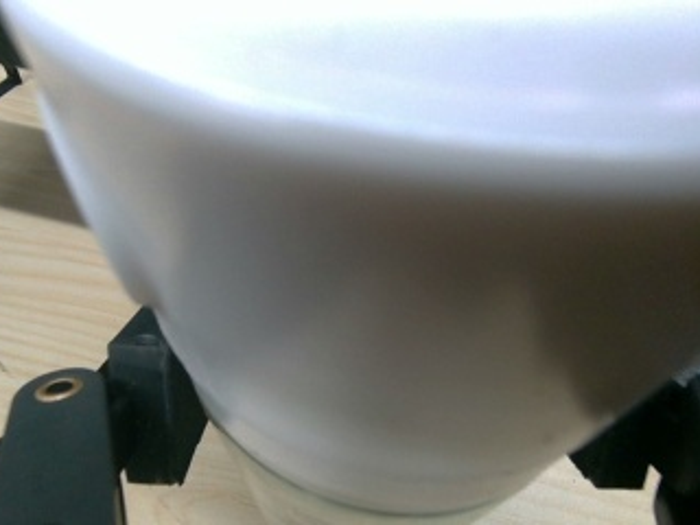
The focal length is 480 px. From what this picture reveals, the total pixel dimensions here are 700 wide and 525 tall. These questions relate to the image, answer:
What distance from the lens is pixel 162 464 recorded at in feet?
0.240

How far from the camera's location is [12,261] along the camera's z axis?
0.250 metres

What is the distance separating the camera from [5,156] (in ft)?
1.008

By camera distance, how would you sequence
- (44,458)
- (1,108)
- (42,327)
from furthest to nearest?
1. (1,108)
2. (42,327)
3. (44,458)

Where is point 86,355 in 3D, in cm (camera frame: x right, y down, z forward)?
(-12.5, 4.4, 21.9)

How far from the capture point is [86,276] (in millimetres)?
247

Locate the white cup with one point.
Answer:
[410,272]

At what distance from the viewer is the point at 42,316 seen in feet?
0.756

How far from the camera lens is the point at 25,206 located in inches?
10.93

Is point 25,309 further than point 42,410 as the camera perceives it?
Yes

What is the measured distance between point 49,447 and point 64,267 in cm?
23.1

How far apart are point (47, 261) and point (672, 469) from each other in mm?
281

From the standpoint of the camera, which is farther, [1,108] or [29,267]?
[1,108]

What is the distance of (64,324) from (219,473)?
0.114m

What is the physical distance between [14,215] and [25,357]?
4.11 inches

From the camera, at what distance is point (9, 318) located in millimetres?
228

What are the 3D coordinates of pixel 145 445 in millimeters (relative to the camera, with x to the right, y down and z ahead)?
(-32, 29, 73)

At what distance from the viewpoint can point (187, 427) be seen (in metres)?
0.078
